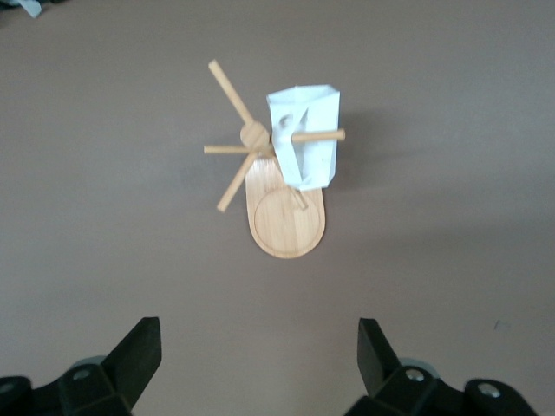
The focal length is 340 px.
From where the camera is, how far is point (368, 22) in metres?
0.57

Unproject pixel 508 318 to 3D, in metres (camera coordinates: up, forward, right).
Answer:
(-0.192, 0.599, 0.411)

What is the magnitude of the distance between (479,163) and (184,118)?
52.6cm

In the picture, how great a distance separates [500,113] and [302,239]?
1.311 feet

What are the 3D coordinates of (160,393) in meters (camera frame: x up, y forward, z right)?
(-0.364, 0.669, -0.240)

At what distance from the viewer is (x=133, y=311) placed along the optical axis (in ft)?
2.15

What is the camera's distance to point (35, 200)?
0.65 meters

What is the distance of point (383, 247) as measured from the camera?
0.60m

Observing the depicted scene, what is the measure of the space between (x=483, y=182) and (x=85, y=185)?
72.5 centimetres

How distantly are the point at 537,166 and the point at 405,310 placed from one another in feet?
1.10

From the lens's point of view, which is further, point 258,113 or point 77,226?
point 77,226

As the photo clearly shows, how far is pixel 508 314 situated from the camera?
0.60 meters

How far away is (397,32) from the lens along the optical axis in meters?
0.56

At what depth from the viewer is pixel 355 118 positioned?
584mm

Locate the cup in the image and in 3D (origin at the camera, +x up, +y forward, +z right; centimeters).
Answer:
(303, 130), at (8.2, 33.9, 2.3)

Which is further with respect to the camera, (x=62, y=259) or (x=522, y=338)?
(x=62, y=259)

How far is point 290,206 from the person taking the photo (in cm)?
60.0

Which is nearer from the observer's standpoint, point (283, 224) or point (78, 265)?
point (283, 224)
